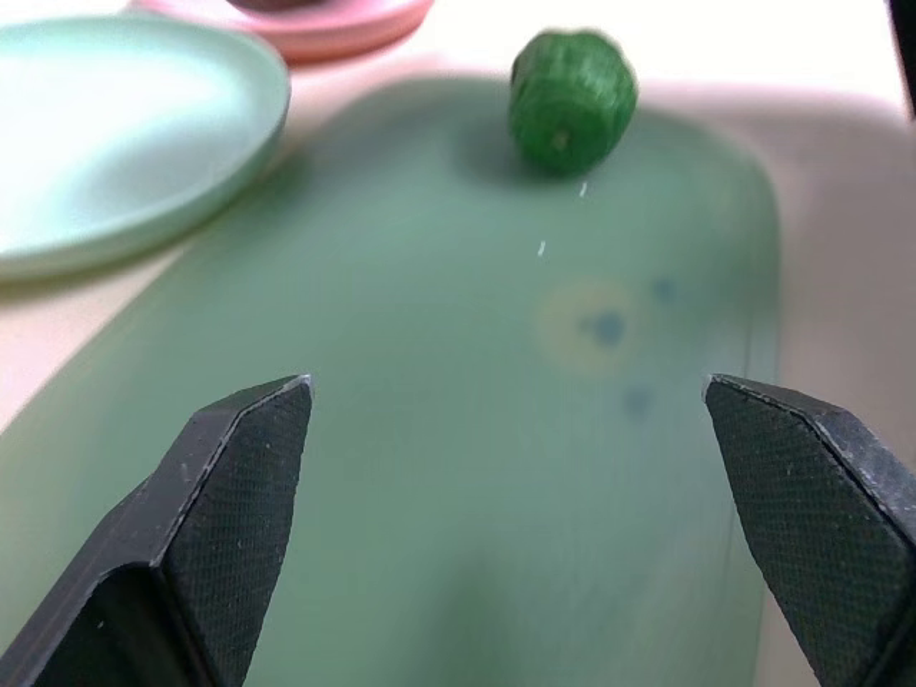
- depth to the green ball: 22 centimeters
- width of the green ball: 5 centimeters
